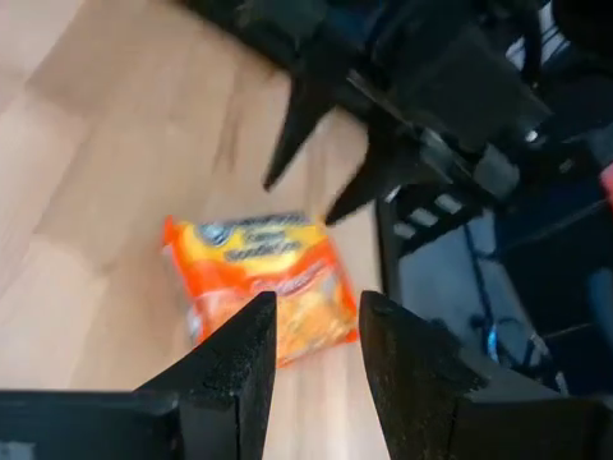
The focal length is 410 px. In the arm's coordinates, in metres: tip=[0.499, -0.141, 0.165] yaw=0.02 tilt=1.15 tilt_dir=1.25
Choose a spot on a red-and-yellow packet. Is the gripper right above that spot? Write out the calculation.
Red-and-yellow packet: at (242, 257)
Spot straight below the gripper: (113, 433)
Gap right in the image ≈ 0.046 m
Gap up in the image ≈ 0.109 m
Image right, in the arm's axes = (cos(yaw), sin(yaw)) = (cos(0.02), sin(0.02)) = (1.000, 0.020)
Image up, in the arm's axes = (-sin(yaw), cos(yaw)) = (-0.020, 1.000)
Move = gap right · image right + gap up · image up = 0.046 · (1.000, 0.020) + 0.109 · (-0.020, 1.000) = (0.044, 0.110) m
New position = tip + move = (0.499, -0.141) + (0.044, 0.110) = (0.543, -0.031) m
Distance to move = √(0.044² + 0.110²) = 0.118 m
Lined up (within 0.02 m)? 0.118 ≥ 0.02, so no
